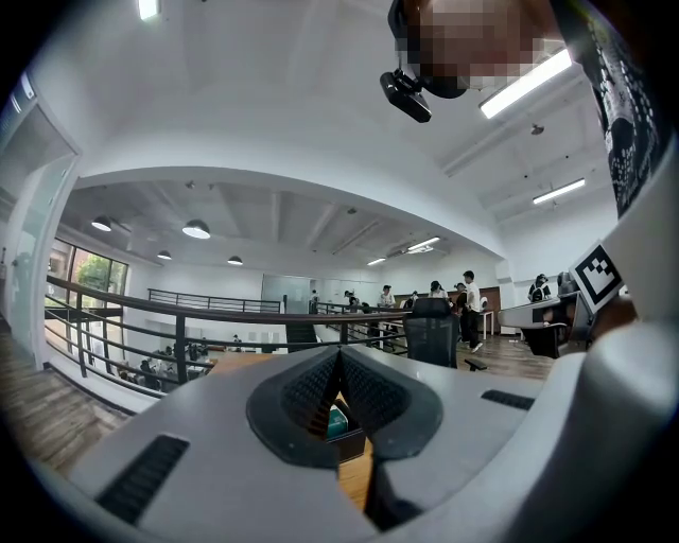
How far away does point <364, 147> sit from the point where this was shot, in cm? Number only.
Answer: 174.5
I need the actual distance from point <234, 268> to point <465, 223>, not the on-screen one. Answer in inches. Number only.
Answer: 281.2
